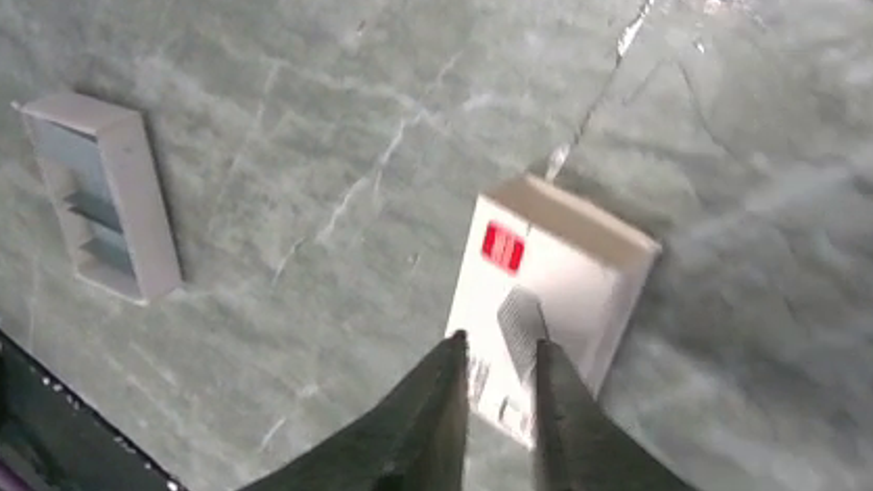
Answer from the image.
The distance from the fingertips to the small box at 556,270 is 19 millimetres.
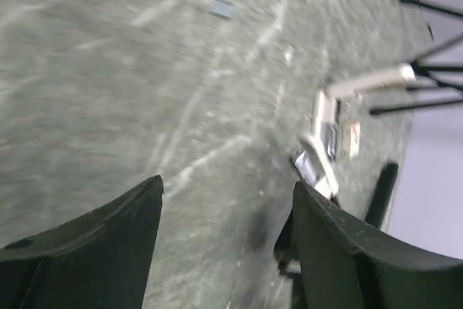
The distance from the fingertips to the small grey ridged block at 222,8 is 201 millimetres.
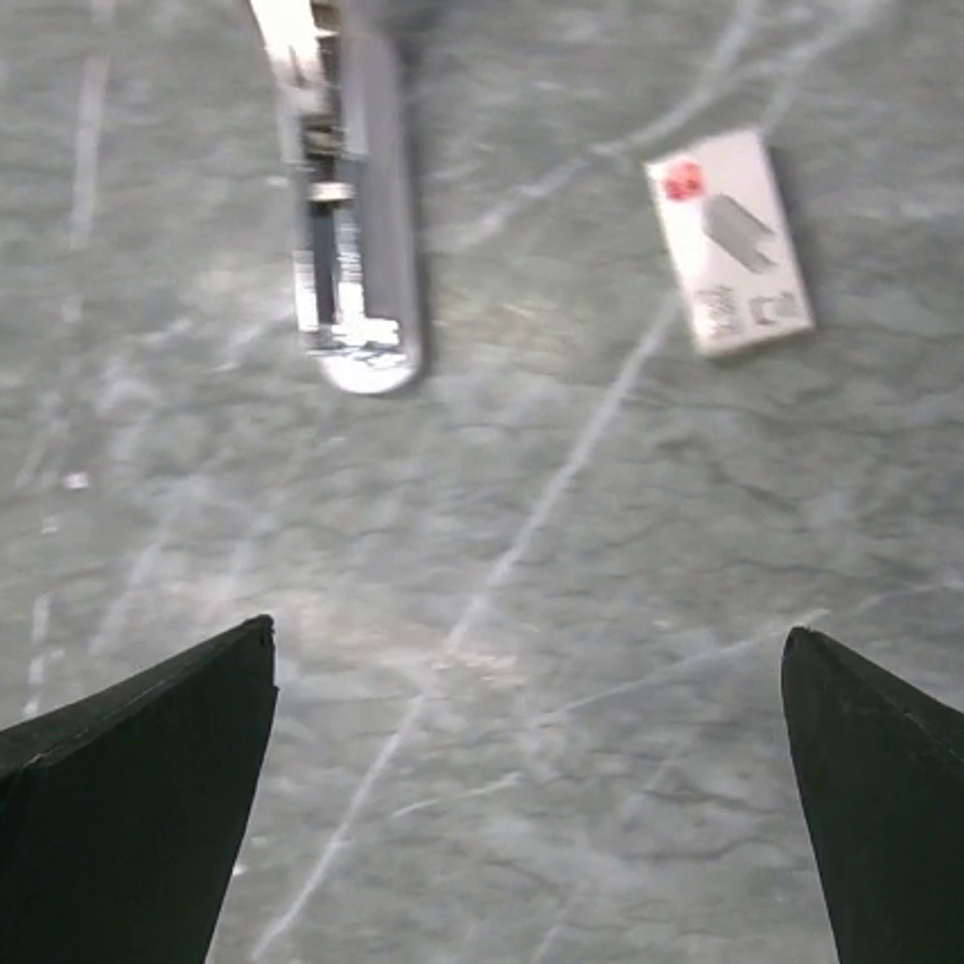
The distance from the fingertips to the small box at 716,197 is 144 millimetres.
